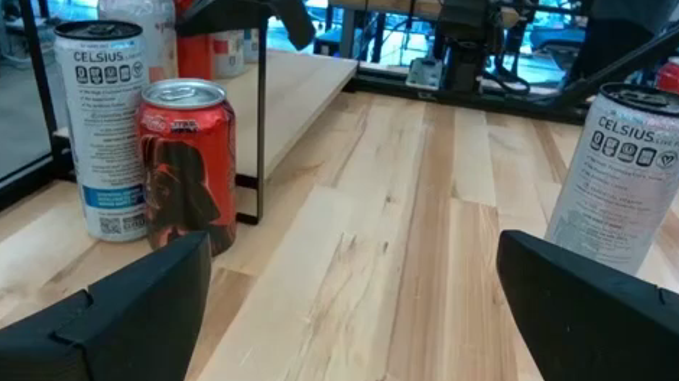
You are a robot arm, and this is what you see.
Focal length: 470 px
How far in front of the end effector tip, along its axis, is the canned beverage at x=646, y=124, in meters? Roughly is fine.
About 0.15 meters, forward only.
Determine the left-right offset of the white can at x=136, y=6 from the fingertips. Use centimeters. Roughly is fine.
For the white can at x=136, y=6: 14 centimeters left.
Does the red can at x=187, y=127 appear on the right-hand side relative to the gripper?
Nope
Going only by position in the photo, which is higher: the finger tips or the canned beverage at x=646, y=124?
In the photo, the canned beverage at x=646, y=124 appears higher than the finger tips.
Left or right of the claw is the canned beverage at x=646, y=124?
I'm going with right.
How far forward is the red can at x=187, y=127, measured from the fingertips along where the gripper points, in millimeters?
188 millimeters more.
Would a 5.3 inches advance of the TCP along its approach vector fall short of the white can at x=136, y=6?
Yep
